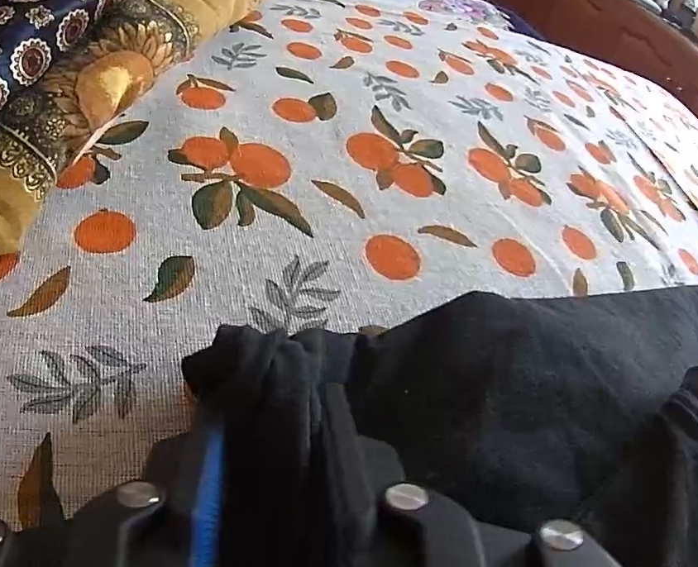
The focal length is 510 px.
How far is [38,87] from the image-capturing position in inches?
5.15

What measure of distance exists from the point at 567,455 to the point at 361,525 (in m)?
0.086

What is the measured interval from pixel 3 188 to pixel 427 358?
13.4cm

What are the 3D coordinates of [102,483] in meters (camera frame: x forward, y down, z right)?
(0.108, 0.050, -0.059)

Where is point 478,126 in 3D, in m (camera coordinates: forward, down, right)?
(0.275, -0.088, 0.075)

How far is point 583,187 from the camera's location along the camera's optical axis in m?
0.269

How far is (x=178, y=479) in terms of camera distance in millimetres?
78

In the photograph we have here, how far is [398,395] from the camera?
0.457ft

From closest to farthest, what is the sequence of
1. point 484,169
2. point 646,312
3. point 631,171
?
point 646,312
point 484,169
point 631,171

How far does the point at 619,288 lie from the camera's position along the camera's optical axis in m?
0.220

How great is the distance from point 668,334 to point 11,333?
0.792ft

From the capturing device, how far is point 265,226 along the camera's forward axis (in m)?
0.180

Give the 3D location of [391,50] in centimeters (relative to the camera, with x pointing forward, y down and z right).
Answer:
(31.2, -15.2, 3.2)

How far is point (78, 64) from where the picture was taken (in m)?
0.141

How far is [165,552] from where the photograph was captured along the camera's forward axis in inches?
2.47

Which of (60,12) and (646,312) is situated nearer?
(60,12)

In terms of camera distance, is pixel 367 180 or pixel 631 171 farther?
pixel 631 171

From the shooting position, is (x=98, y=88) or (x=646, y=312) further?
(x=646, y=312)

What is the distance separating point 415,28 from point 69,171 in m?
0.285

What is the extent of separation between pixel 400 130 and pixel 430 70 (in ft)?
0.290

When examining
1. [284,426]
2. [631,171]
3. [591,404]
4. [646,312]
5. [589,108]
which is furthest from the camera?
[589,108]

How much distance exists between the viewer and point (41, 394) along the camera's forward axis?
0.117 m

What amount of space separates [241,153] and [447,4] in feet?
4.434
